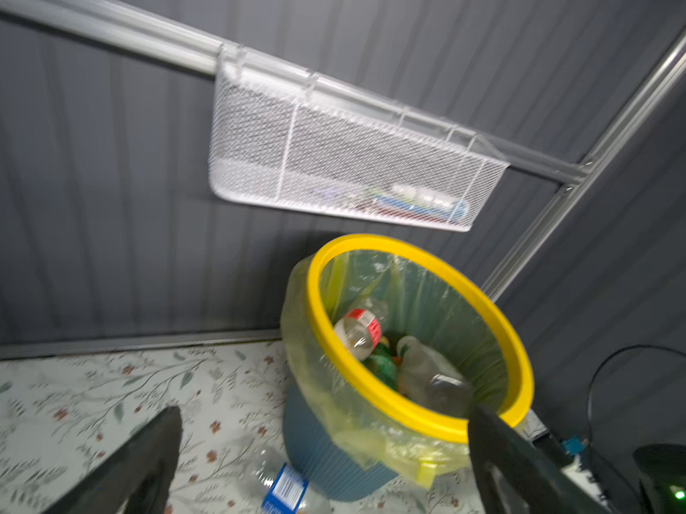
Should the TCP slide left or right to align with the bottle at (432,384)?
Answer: Right
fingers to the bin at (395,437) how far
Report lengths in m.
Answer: 0.173 metres
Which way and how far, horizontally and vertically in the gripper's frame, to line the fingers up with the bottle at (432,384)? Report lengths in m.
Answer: 0.135 metres to the right, then 0.197 metres down
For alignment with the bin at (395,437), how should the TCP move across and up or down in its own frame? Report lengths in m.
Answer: 0.060 metres to the right, then 0.138 metres down
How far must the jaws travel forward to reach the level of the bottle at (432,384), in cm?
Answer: 18.4 centimetres
